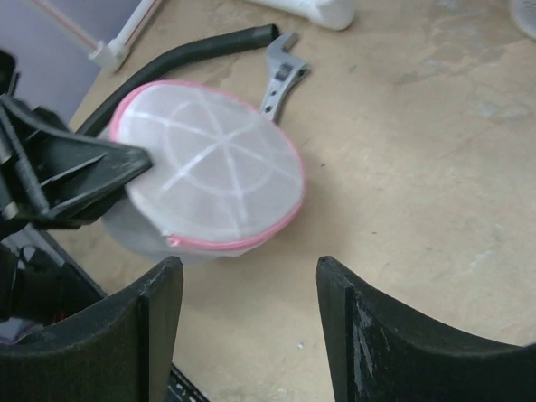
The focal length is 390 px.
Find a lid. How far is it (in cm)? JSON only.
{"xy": [218, 194], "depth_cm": 29.3}
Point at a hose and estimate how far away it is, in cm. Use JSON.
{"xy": [252, 38], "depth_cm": 48.7}
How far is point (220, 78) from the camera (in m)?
0.522
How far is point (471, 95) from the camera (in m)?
0.345
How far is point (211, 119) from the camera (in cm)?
31.6
